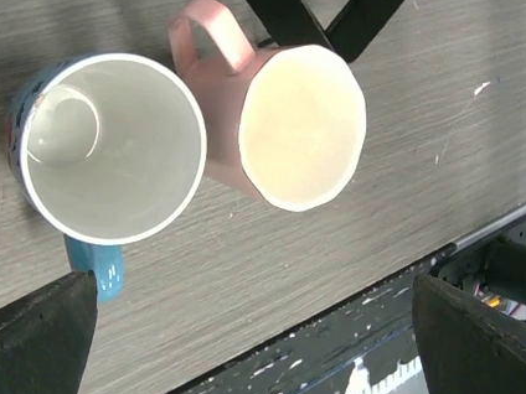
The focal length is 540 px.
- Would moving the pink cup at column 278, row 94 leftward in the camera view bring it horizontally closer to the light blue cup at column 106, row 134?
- yes
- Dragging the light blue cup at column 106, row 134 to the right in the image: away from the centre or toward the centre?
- toward the centre
